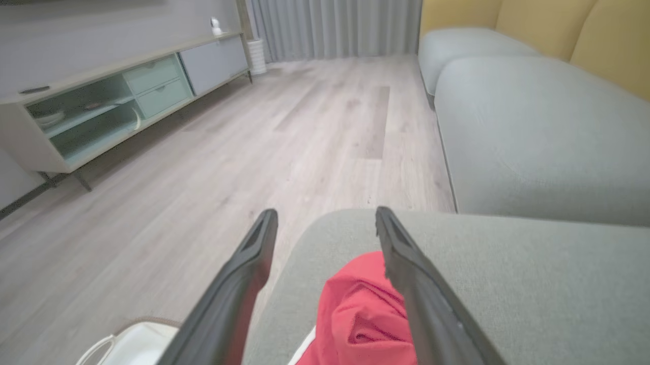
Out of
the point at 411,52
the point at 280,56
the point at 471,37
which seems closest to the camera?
the point at 471,37

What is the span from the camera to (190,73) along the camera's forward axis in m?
1.910

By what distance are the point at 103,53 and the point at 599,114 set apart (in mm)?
2418

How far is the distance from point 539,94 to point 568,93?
0.297 feet

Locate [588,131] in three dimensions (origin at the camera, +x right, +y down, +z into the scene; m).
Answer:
(0.628, -0.123, 0.566)

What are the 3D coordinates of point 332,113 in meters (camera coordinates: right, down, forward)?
(0.052, -0.495, 1.813)

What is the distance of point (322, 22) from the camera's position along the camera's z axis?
10.773 feet

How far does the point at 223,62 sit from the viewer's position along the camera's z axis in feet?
7.519

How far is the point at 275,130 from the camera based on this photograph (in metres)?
1.675

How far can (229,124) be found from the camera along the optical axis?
73.35 inches

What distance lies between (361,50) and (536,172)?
335.2 cm

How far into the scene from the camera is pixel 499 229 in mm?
361

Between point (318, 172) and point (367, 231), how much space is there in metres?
0.835

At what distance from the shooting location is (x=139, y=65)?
60.99 inches

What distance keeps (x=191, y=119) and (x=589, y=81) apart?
238.6cm

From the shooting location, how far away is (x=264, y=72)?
124.61 inches

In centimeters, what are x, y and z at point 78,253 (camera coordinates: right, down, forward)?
(-97.3, 27.9, 93.0)

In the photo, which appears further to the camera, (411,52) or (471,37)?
(411,52)

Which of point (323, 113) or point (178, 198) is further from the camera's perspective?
point (323, 113)

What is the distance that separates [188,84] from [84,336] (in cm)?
177.3

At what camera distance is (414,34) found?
312.8cm

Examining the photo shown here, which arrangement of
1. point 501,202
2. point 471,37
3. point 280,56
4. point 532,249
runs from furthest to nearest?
point 280,56 → point 471,37 → point 501,202 → point 532,249

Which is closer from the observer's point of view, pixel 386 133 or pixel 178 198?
pixel 178 198
